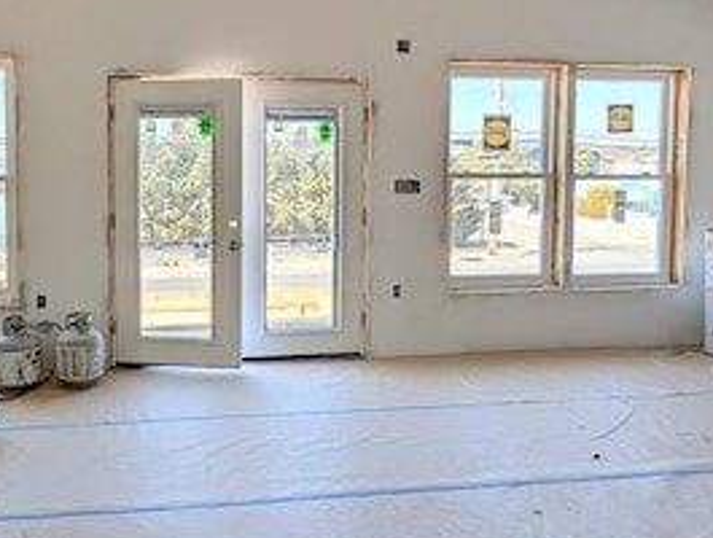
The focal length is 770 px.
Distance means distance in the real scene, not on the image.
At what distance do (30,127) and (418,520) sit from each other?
3.40 m

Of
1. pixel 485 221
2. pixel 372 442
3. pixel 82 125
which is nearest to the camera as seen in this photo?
pixel 372 442

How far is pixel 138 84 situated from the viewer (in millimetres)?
4895

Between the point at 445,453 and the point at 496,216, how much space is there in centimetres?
245

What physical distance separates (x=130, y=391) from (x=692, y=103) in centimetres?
469

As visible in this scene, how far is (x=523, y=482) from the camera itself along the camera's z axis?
373 centimetres

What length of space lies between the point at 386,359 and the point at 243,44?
2.44m

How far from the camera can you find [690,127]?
20.8 feet

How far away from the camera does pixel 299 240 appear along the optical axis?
5.51 m

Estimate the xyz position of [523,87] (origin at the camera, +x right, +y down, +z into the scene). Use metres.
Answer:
(1.19, -1.38, 5.98)

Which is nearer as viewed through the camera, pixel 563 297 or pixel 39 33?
pixel 39 33

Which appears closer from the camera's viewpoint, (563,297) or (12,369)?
(12,369)

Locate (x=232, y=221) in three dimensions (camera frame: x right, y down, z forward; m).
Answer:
(-0.85, -0.32, 5.09)

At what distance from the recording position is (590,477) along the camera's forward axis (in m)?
3.86

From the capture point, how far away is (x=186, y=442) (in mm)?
3897

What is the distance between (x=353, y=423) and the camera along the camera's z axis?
14.3ft

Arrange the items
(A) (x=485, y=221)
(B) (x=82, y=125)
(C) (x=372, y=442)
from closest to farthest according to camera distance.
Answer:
(C) (x=372, y=442) < (B) (x=82, y=125) < (A) (x=485, y=221)

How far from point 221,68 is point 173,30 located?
1.38ft

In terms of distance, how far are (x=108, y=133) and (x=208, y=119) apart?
0.68 metres

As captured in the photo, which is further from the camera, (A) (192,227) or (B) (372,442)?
(A) (192,227)

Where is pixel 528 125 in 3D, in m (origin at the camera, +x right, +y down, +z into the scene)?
(1.22, -1.10, 6.02)

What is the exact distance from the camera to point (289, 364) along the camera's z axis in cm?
545

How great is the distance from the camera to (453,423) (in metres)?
4.44
